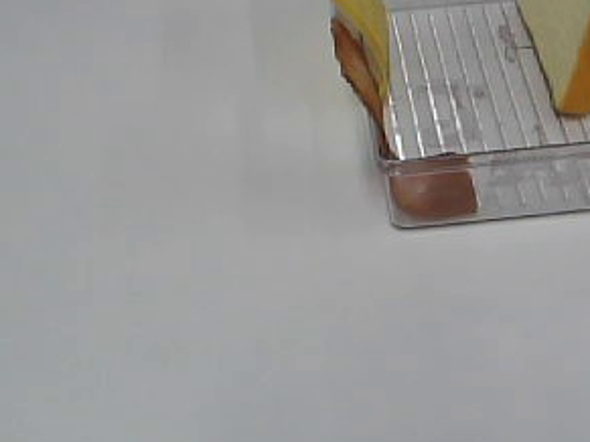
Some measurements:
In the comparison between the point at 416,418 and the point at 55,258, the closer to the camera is the point at 416,418.
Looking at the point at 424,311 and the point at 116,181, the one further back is the point at 116,181.
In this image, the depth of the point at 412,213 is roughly 472 mm.
